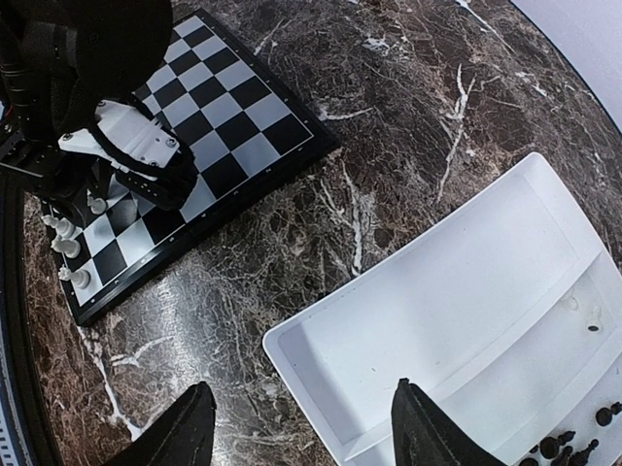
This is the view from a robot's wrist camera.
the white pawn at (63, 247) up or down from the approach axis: down
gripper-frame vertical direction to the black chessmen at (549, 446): down
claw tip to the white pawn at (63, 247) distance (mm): 265
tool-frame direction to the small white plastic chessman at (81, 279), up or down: down
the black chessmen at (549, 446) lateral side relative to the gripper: right
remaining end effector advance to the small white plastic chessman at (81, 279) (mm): 144
